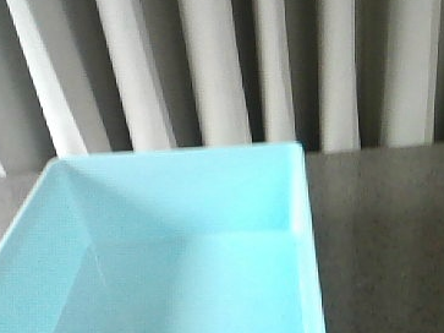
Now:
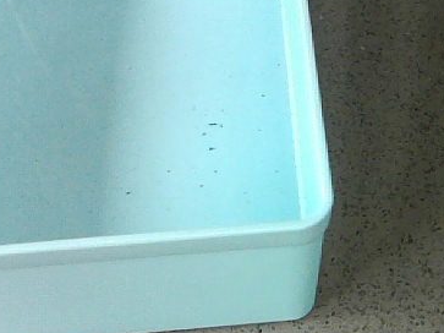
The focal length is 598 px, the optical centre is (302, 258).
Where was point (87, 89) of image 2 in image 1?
[147, 310]
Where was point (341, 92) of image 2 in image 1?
[343, 315]
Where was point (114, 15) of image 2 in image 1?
[172, 257]
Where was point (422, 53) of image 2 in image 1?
[405, 288]
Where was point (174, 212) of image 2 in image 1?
out of view
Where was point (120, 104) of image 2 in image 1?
[172, 321]
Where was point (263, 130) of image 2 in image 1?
out of view
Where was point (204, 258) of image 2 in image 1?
out of view
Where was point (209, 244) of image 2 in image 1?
out of view
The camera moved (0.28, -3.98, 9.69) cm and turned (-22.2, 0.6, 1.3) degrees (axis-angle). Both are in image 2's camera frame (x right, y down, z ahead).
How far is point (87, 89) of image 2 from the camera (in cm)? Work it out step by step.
Same point in image 1: (147, 310)
Lens distortion: small
With the camera's turn undone = (147, 310) rotated by (22.2, -0.6, -1.3) degrees = (132, 76)
Disparity in x = 132 - 87 = 45 px
Pixels from centre = 132 - 302 = -170 px
Depth = (focal length * move right - pixels from centre * move ahead) / disparity = (598 * 0.28 - (-170) * 9.69) / 45 = (167.44 - (-1647.3)) / 45 = 1814.74 / 45 = 40.3 cm
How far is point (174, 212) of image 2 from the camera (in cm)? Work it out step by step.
Same point in image 1: out of view, so can't triangulate
Depth ≈ 35.3 cm
